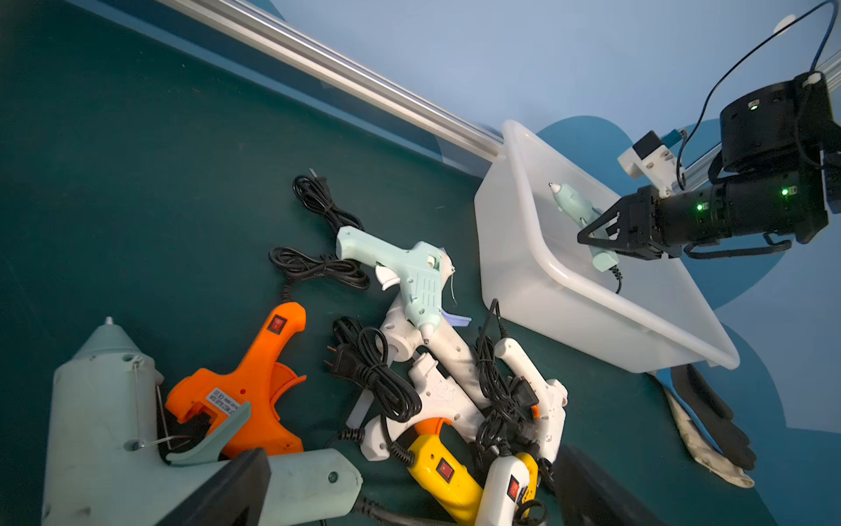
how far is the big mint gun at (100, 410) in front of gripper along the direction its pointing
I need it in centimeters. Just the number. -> 4
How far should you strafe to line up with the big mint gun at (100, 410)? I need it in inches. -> left 6
